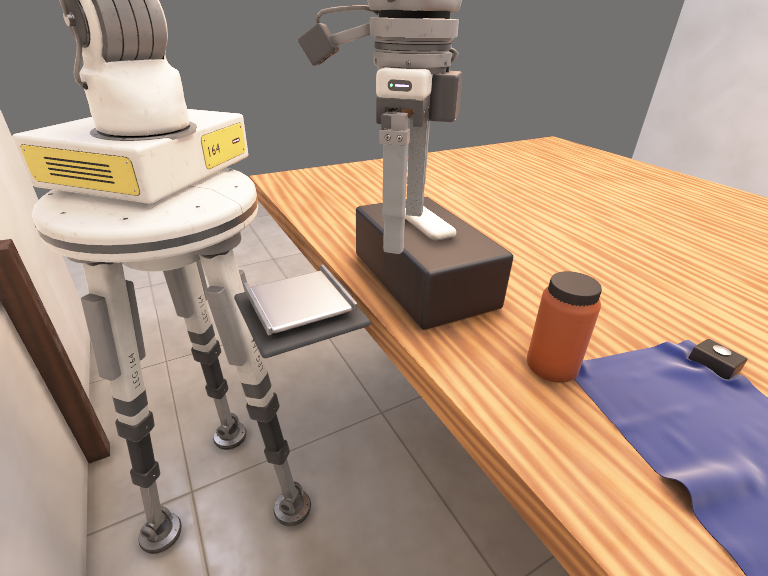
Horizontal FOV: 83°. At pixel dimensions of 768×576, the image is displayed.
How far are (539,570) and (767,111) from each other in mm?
3217

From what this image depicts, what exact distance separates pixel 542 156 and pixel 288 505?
1311 millimetres

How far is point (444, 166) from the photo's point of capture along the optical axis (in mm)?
1322

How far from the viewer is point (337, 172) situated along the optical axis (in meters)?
1.24

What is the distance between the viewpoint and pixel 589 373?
0.56 m

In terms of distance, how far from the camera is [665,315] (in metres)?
0.68

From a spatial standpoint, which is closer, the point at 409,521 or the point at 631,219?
the point at 631,219

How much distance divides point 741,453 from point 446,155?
1.16 m

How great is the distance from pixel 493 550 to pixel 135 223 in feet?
3.56

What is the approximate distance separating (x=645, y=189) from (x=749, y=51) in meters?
2.55

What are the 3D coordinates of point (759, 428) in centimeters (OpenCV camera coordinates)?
(42.8, 16.0, 49.0)

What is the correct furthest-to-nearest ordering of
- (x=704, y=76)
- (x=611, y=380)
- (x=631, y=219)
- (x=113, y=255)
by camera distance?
(x=704, y=76), (x=631, y=219), (x=113, y=255), (x=611, y=380)

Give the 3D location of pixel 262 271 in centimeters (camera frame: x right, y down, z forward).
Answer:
(-62.4, -8.5, 220.9)

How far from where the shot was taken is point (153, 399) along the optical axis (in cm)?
146.7

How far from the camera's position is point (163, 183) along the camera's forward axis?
2.083ft

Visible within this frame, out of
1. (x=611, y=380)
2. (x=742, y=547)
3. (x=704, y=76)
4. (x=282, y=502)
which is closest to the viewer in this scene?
(x=742, y=547)

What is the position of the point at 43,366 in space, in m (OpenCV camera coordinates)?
(-0.838, 0.193, 1.058)

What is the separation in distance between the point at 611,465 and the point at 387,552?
816 millimetres

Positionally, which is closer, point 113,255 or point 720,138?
point 113,255

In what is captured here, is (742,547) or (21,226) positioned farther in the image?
(21,226)

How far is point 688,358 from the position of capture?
0.58 meters

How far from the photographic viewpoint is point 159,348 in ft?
5.54

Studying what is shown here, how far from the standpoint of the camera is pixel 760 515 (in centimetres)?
40.3
